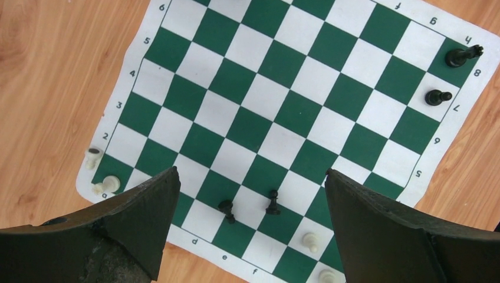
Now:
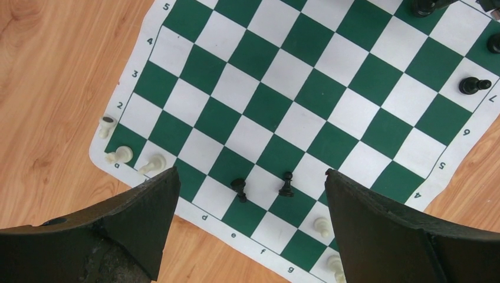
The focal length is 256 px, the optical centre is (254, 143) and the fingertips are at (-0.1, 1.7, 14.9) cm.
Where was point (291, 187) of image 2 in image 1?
[277, 205]
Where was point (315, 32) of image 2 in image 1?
[288, 57]
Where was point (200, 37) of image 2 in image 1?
[180, 67]
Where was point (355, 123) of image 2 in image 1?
[333, 139]
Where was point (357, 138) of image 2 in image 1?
[336, 153]
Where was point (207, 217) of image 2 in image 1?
[197, 241]
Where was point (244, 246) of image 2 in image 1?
[236, 267]
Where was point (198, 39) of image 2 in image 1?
[178, 69]
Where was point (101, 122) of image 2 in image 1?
[87, 154]
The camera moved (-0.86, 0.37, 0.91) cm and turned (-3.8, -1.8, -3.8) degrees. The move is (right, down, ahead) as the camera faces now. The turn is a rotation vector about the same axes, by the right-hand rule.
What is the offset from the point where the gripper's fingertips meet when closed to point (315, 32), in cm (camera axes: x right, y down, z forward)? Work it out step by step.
In image 1: (288, 57)
Lens distortion: small
Without the rotation = (288, 57) rotated by (3.8, 1.8, 3.8) degrees = (304, 40)
Disparity in x = 304 - 315 = -11 px
Pixels from centre = 304 - 254 = 50 px
Depth = (focal length * move right - pixels from centre * move ahead) / disparity = (256 * (-0.86) - 50 * 0.91) / (-11) = (-220.16 - 45.5) / (-11) = -265.66 / (-11) = 24.2 cm
Right of the camera = (x - centre x) * depth / focal length = (315 - 254) * 24.2 / 256 = 5.8 cm
Down from the camera = (y - centre y) * depth / focal length = (32 - 143) * 24.2 / 256 = -10.5 cm
From the fingertips = (right, down, depth) - fingertips = (5.8, -10.5, 24.2) - (-0.1, 1.7, 14.9) = (5.9, -12.2, 9.3) cm
Between the fingers? no
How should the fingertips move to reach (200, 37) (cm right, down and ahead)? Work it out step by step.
In image 1: (180, 67)
Lens distortion: small
Without the rotation = (180, 67) rotated by (3.8, 1.8, 3.8) degrees = (193, 44)
Disparity in x = 193 - 200 = -7 px, too small to triangulate
Estimated depth ≈ 24.8 cm
Right of the camera = (x - centre x) * depth / focal length = (200 - 254) * 24.8 / 256 = -5.2 cm
Down from the camera = (y - centre y) * depth / focal length = (37 - 143) * 24.8 / 256 = -10.3 cm
From the fingertips = (right, down, depth) - fingertips = (-5.2, -10.3, 24.8) - (-0.1, 1.7, 14.9) = (-5.1, -12.0, 9.9) cm
Between the fingers? no
